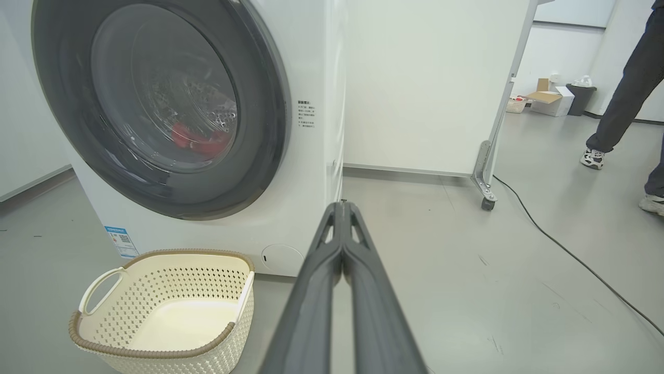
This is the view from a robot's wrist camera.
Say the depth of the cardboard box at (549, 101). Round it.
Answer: 2.53 m.
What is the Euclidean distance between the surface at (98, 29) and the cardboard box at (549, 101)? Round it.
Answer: 3.49 m.
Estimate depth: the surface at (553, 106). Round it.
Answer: 2.56 m.
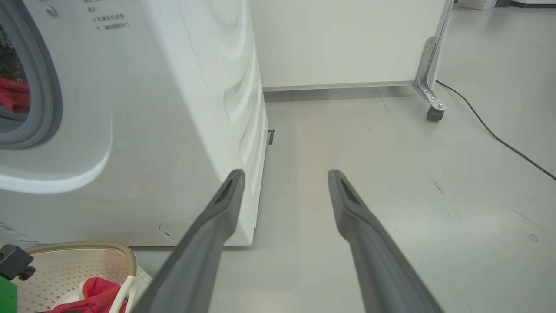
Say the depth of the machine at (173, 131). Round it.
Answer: 0.23 m.
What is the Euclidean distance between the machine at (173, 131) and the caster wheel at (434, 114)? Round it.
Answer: 0.81 m.
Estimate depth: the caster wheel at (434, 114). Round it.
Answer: 0.70 m.
